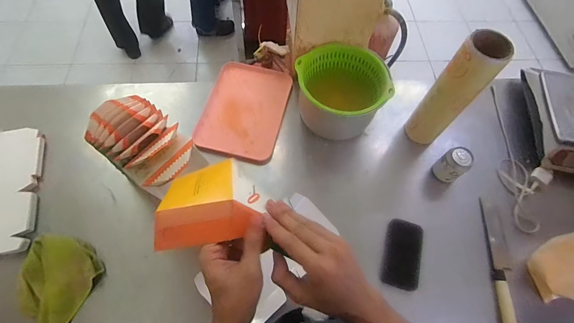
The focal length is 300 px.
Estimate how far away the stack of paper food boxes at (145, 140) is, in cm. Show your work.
Edges: (99, 105), (181, 173)
Physical size: about 16.7 cm
Size in pixels = sqrt((181 - 99)^2 + (173 - 105)^2) = 107 px
Depth = focal length * physical size / size in pixels = 300 * 16.7 / 107 = 46.8 cm
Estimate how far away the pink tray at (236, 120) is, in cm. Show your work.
Edges: (255, 65), (229, 156)
Physical size: about 26.9 cm
Size in pixels = sqrt((255 - 229)^2 + (156 - 65)^2) = 95 px
Depth = focal length * physical size / size in pixels = 300 * 26.9 / 95 = 84.9 cm
